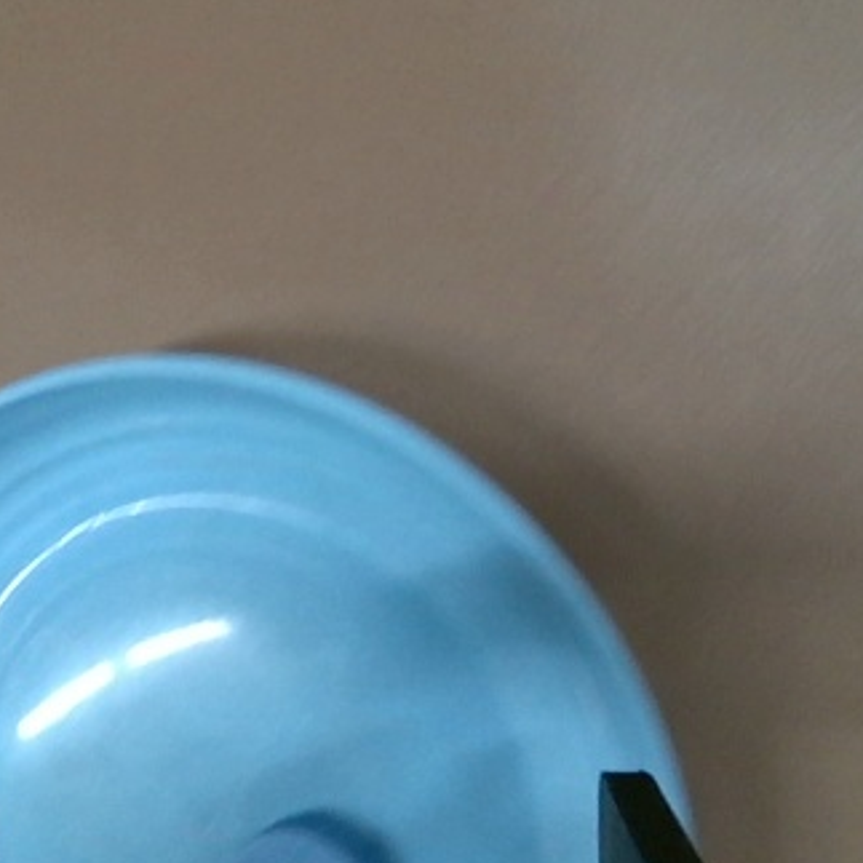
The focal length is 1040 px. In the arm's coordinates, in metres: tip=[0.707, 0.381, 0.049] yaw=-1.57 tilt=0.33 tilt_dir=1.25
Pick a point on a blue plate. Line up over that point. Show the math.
Blue plate: at (287, 701)
Spot straight below the gripper: (380, 707)
Error right in the picture ≈ -0.020 m
Error up in the picture ≈ -0.001 m
Picture right, in the arm's axes = (cos(yaw), sin(yaw)) = (cos(-1.57), sin(-1.57)) = (0.001, -1.000)
Picture up, in the arm's axes = (-sin(yaw), cos(yaw)) = (1.000, 0.001)
Move = error right × picture right + error up × picture up = -0.020 × (0.001, -1.000) + (-0.001) × (1.000, 0.001) = (-0.001, 0.020) m
Target = tip + move = (0.707, 0.381) + (-0.001, 0.020) = (0.706, 0.401) m
Distance to move = √((-0.001)² + 0.020²) = 0.02002 m
Already lined up (within 0.02 m)? 0.02002 ≥ 0.02, so no
